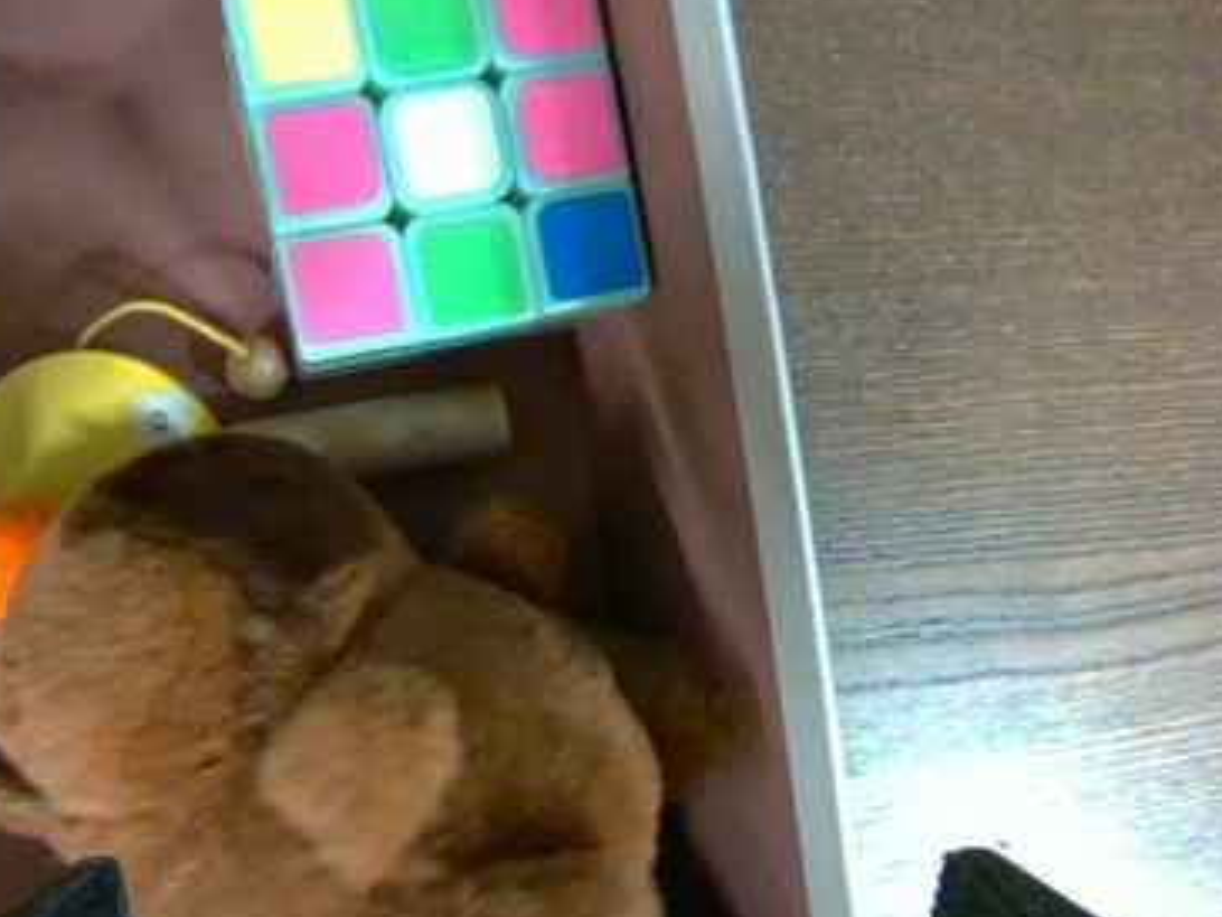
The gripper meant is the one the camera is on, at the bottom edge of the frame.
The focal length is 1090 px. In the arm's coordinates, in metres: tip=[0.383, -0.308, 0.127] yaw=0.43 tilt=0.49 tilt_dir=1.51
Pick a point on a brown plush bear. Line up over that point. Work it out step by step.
Brown plush bear: pixel (360, 797)
Where the gripper would land: (450, 776)
Offset right in the picture ≈ -0.011 m
Offset up in the picture ≈ -0.003 m
Picture right, in the arm's axes = (cos(yaw), sin(yaw)) = (cos(0.43), sin(0.43)) = (0.909, 0.417)
Picture up, in the arm's axes = (-sin(yaw), cos(yaw)) = (-0.417, 0.909)
Move = offset right × picture right + offset up × picture up = -0.011 × (0.909, 0.417) + (-0.003) × (-0.417, 0.909) = (-0.009, -0.007) m
Target = tip + move = (0.383, -0.308) + (-0.009, -0.007) = (0.374, -0.315) m
Distance to move = √((-0.009)² + (-0.007)²) = 0.011 m
Lined up before the move (within 0.02 m)? 0.011 < 0.02, so yes
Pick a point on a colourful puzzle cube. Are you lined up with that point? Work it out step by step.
Colourful puzzle cube: pixel (438, 149)
Where the gripper would land: (450, 776)
Offset right in the picture ≈ 0.002 m
Offset up in the picture ≈ 0.088 m
Picture right, in the arm's axes = (cos(yaw), sin(yaw)) = (cos(0.43), sin(0.43)) = (0.909, 0.417)
Picture up, in the arm's axes = (-sin(yaw), cos(yaw)) = (-0.417, 0.909)
Move = offset right × picture right + offset up × picture up = 0.002 × (0.909, 0.417) + 0.088 × (-0.417, 0.909) = (-0.035, 0.081) m
Target = tip + move = (0.383, -0.308) + (-0.035, 0.081) = (0.348, -0.227) m
Distance to move = √((-0.035)² + 0.081²) = 0.088 m
Lined up (within 0.02 m)? 0.088 ≥ 0.02, so no
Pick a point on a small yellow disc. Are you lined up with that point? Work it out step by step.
Small yellow disc: pixel (58, 441)
Where the gripper would land: (450, 776)
Offset right in the picture ≈ -0.061 m
Offset up in the picture ≈ 0.045 m
Picture right, in the arm's axes = (cos(yaw), sin(yaw)) = (cos(0.43), sin(0.43)) = (0.909, 0.417)
Picture up, in the arm's axes = (-sin(yaw), cos(yaw)) = (-0.417, 0.909)
Move = offset right × picture right + offset up × picture up = -0.061 × (0.909, 0.417) + 0.045 × (-0.417, 0.909) = (-0.074, 0.015) m
Target = tip + move = (0.383, -0.308) + (-0.074, 0.015) = (0.309, -0.293) m
Distance to move = √((-0.074)² + 0.015²) = 0.076 m
Lined up (within 0.02 m)? 0.076 ≥ 0.02, so no
